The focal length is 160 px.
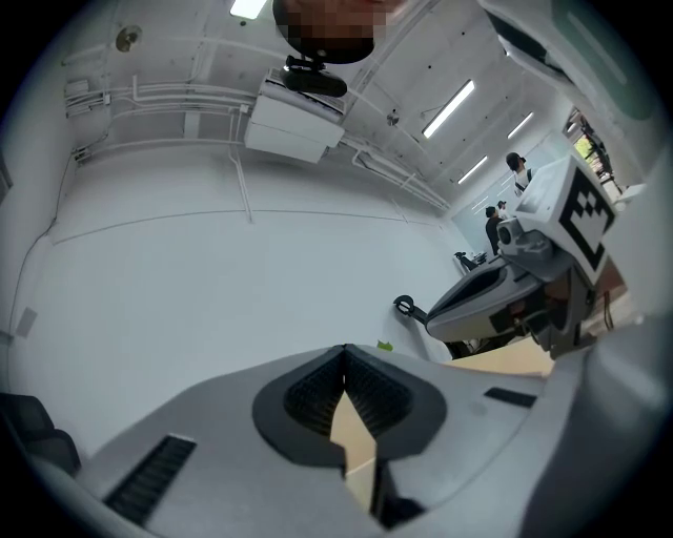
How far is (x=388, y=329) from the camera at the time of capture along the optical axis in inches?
46.90

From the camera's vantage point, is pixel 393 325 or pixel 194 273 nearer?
pixel 194 273

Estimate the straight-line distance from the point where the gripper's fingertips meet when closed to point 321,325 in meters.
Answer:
0.881

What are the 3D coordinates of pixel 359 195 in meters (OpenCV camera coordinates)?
(0.311, -1.004, 2.071)

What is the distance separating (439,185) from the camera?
12.791ft

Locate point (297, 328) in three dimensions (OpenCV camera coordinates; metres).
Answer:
(-0.223, 0.340, 0.851)

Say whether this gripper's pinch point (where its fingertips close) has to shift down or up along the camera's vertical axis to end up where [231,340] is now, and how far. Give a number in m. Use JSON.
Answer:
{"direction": "down", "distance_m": 0.298}

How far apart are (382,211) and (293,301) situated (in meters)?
1.887

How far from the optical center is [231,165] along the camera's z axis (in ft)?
3.837

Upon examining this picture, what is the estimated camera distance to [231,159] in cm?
109.0

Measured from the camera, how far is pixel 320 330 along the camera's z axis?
0.912m

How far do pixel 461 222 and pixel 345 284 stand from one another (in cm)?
537.0

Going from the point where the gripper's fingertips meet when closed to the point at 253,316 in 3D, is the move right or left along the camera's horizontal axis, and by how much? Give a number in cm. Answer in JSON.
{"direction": "left", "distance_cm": 44.2}

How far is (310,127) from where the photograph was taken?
1.202m

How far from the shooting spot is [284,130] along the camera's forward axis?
44.51 inches

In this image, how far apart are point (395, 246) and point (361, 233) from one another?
0.554 m

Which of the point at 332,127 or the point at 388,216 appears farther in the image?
the point at 388,216

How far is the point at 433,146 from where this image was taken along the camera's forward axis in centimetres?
267.3

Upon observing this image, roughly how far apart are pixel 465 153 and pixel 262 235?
196.44 inches

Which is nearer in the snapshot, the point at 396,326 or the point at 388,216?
the point at 396,326

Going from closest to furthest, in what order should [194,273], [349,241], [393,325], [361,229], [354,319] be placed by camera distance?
[194,273], [354,319], [393,325], [349,241], [361,229]

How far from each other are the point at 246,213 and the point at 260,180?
48.3cm

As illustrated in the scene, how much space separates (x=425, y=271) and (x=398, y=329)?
3.767 ft

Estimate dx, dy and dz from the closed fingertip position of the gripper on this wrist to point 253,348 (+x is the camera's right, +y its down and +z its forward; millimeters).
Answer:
(-417, 344, 577)

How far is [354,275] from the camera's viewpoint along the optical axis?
128.3 cm

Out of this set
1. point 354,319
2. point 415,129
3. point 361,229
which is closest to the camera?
point 354,319

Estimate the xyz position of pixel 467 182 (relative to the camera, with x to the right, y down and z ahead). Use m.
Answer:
(4.015, -2.651, 3.703)
